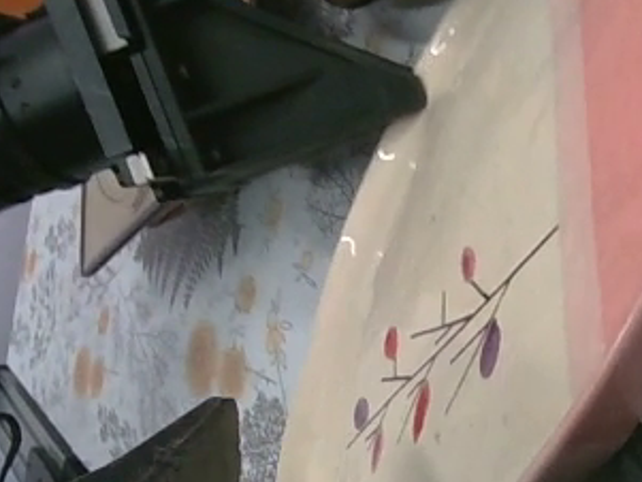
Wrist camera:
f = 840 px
1. Which object lies further away from the lens, point <293, 254> or point <114, 327>?
point <114, 327>
2. Check the photo: how much farther is point <269, 220> than point <312, 54>? Use centimeters.
10.7cm
3. depth from camera for point <250, 410>
Use centimeters.
38.5cm
4. Depth order question: does point <419, 399> come after point <18, 13> going away from the camera? Return a boolean.
false
